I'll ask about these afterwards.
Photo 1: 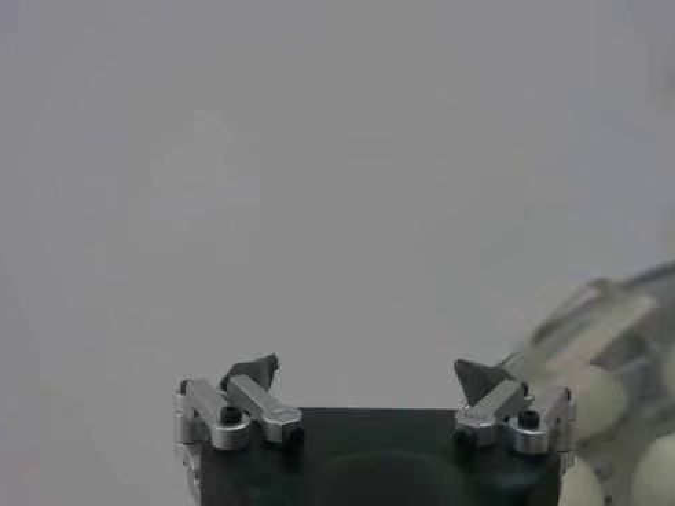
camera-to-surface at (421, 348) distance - 61.2cm.
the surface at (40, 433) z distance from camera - 58.7cm.
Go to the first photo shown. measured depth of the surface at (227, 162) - 61.2cm.
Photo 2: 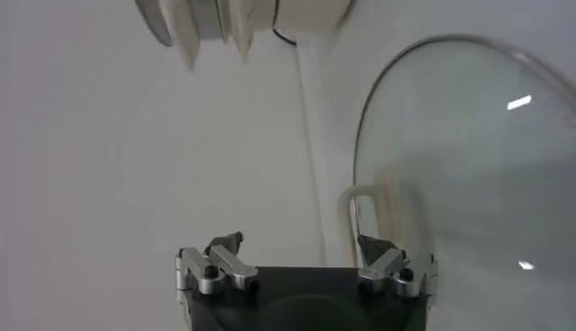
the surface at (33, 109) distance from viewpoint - 54.0cm.
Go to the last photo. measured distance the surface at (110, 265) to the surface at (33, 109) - 32.1cm.
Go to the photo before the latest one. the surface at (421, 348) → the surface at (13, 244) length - 56.0cm.
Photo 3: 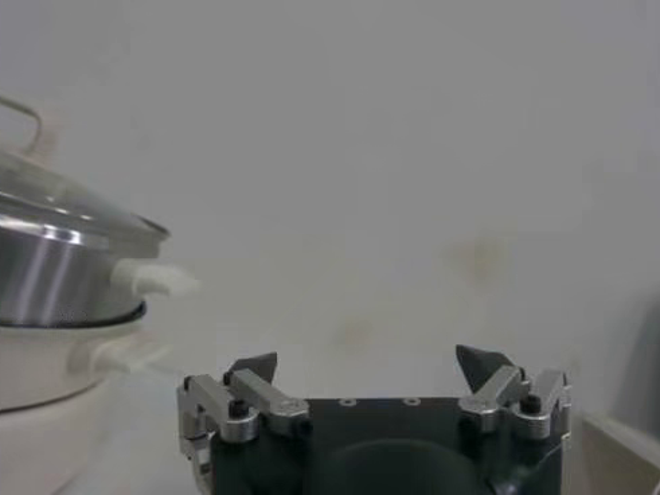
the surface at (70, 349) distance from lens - 30.5cm.
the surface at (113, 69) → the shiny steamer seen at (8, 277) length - 51.6cm.
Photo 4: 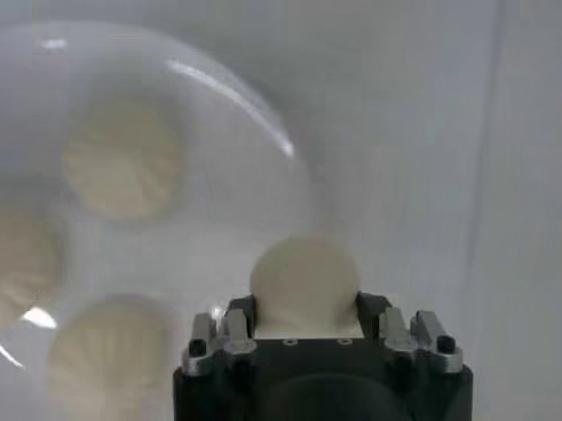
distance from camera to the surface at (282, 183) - 32.0cm.
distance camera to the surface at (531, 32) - 41.3cm.
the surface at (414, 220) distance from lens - 37.8cm.
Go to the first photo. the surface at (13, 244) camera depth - 60.2cm.
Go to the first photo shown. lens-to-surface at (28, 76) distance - 61.3cm.
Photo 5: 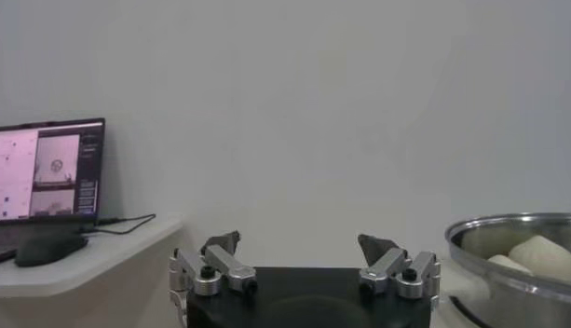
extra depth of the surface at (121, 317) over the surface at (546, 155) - 13.9cm.
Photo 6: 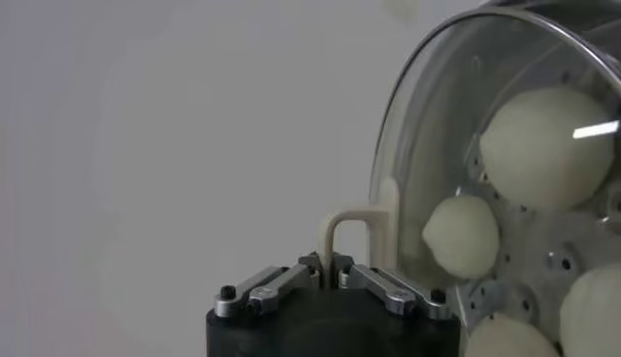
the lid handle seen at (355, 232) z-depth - 49.9cm.
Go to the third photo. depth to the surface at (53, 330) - 29.0cm.
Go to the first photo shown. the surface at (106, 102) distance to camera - 61.0cm.
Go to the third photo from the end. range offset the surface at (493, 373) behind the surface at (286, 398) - 30.1cm.
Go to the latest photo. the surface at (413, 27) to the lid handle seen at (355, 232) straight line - 33.9cm.
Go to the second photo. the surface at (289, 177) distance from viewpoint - 59.2cm.
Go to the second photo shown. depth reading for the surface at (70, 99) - 55.1cm.
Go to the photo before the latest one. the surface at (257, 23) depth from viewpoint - 65.8cm.
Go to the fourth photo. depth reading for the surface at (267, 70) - 31.6cm.
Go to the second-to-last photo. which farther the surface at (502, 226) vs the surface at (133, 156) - The surface at (133, 156).
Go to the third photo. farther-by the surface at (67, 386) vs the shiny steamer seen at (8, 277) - 4.7cm.
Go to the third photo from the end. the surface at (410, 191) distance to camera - 37.4cm.
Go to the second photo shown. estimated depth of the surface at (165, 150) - 56.3cm.
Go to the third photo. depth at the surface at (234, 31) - 68.7cm.
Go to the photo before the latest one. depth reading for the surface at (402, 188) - 64.0cm.
